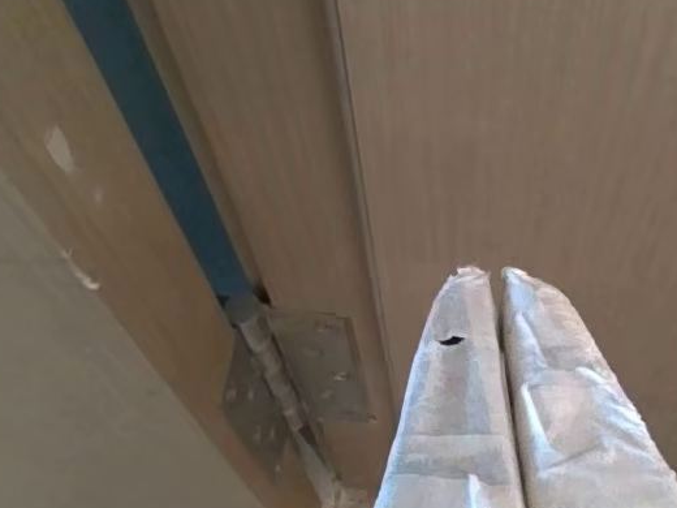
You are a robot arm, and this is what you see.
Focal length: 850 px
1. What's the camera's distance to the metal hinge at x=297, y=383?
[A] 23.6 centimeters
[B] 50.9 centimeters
B
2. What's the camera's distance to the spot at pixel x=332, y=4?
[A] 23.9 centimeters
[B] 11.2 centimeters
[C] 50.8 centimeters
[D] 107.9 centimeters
A
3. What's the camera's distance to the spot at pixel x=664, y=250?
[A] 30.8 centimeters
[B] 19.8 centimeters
A
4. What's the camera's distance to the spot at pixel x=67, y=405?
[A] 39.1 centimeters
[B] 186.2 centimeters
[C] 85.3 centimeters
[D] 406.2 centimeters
A
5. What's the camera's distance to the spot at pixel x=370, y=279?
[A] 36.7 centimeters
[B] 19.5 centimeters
A
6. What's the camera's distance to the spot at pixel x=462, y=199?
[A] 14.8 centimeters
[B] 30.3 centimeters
B
